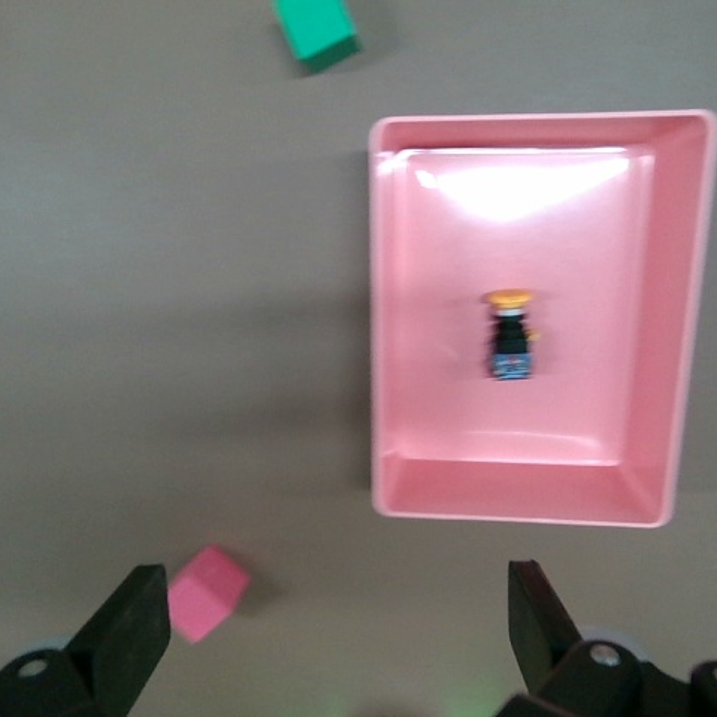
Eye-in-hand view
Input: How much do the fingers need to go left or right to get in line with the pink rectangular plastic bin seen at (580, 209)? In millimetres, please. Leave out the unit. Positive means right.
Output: +195
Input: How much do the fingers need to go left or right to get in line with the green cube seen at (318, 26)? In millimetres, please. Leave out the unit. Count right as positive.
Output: -32
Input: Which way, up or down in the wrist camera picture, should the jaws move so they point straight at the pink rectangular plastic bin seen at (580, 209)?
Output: up
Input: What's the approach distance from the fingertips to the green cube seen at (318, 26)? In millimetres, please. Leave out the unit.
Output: 327
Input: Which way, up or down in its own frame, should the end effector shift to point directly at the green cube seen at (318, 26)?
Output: up
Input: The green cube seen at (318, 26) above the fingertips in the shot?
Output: yes
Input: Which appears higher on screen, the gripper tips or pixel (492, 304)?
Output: pixel (492, 304)
